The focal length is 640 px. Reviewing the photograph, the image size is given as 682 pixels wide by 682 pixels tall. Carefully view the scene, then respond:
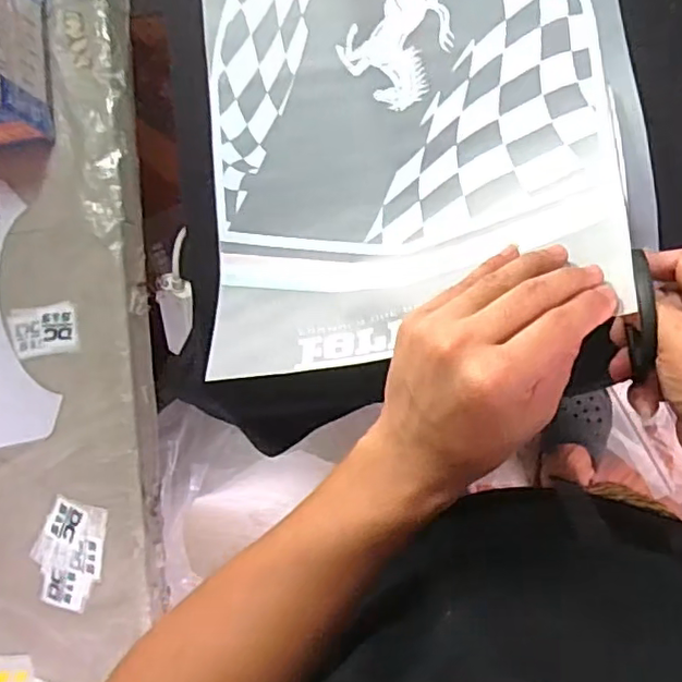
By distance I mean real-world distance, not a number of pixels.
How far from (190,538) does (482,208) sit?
661 mm

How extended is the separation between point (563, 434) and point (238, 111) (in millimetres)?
914

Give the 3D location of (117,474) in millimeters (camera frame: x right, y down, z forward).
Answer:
(-205, 123, 603)

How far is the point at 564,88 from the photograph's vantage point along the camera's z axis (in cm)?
40.0

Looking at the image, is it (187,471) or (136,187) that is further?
(187,471)

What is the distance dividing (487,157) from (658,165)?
10.3 cm

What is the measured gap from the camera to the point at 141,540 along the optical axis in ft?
1.949

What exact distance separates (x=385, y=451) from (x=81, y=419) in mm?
385

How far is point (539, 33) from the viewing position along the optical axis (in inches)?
16.03

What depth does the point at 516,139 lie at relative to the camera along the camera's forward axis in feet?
1.324

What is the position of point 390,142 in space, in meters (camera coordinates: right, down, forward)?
(0.034, -0.133, 0.426)

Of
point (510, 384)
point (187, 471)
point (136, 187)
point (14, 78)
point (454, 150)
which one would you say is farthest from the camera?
point (187, 471)

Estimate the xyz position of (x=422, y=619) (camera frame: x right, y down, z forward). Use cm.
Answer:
(4.4, 14.8, 33.7)

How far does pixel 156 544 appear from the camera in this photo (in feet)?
2.005

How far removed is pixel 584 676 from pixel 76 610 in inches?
19.90

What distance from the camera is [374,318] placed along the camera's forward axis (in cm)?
38.4

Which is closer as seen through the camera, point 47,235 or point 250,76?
point 250,76

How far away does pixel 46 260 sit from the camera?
63.6 cm

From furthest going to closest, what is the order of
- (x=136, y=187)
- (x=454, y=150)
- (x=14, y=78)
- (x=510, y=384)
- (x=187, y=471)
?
(x=187, y=471) > (x=136, y=187) > (x=14, y=78) > (x=454, y=150) > (x=510, y=384)

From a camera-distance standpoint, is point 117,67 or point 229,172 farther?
point 117,67

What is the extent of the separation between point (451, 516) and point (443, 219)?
0.230m

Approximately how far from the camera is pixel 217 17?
0.454 m

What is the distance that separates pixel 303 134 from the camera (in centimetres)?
44.2
